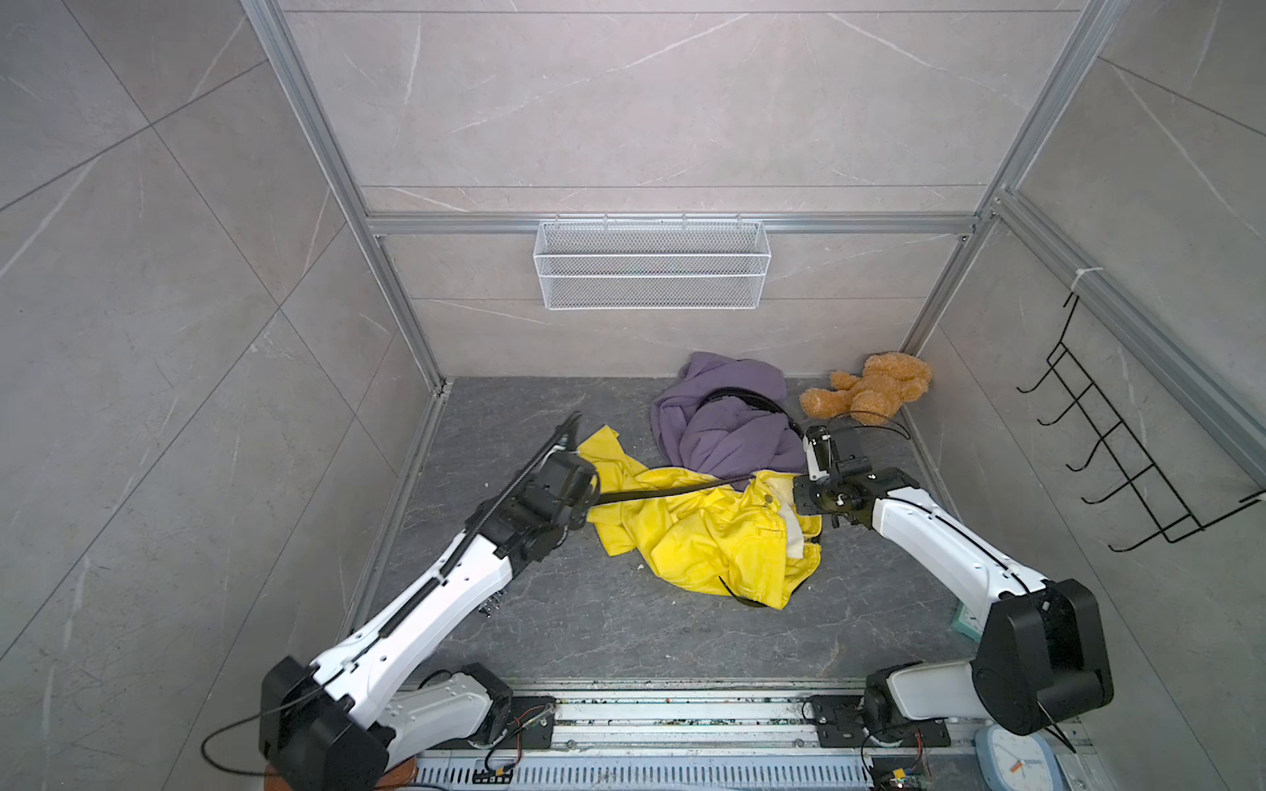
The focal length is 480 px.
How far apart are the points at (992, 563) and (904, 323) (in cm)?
80.5
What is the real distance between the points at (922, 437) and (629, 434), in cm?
72.0
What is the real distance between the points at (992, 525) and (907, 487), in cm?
49.8
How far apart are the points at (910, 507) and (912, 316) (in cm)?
72.6
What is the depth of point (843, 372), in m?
1.200
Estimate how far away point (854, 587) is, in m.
0.897
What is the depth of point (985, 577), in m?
0.469
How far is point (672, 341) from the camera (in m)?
1.179
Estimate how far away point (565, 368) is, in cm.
125.3
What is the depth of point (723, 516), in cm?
92.8
